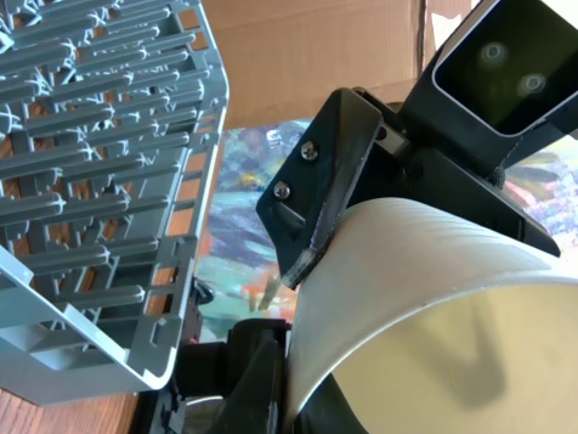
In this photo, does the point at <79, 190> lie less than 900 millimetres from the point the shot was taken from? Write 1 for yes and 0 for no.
1
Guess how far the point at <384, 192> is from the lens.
174 millimetres
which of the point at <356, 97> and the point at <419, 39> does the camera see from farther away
the point at <419, 39>
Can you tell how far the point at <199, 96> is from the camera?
574 millimetres
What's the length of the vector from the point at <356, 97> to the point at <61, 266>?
248 millimetres
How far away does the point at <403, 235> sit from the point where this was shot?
96 millimetres
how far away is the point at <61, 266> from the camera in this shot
284 millimetres
